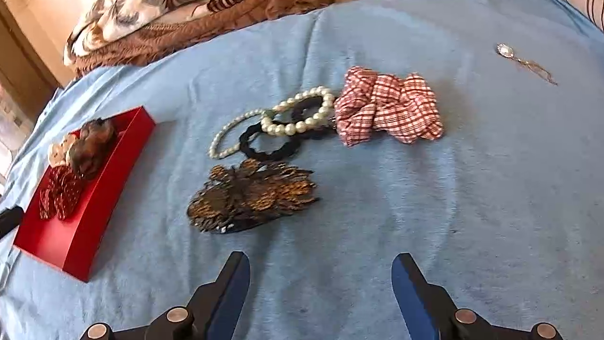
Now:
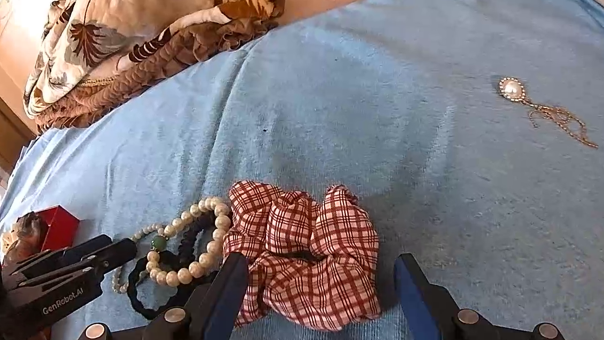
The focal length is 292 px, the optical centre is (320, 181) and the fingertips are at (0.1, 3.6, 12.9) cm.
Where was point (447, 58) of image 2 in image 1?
[468, 32]
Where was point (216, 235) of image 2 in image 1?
[325, 105]
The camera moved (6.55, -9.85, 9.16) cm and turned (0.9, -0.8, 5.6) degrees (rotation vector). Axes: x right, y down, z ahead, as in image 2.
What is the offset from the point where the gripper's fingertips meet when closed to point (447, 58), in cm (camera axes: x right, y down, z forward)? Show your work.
In image 1: (468, 32)
Lens distortion: too large to triangulate
Depth by eye ≈ 19.9 cm
Right of the camera ≈ 10.0 cm
Down from the camera ≈ -9.7 cm
From the fingertips = (right, down, depth) − fingertips = (10.0, -9.7, 19.9) − (0.1, 3.6, 12.9) = (9.9, -13.3, 7.0) cm
If I closed now, would that point be between the fingertips? no
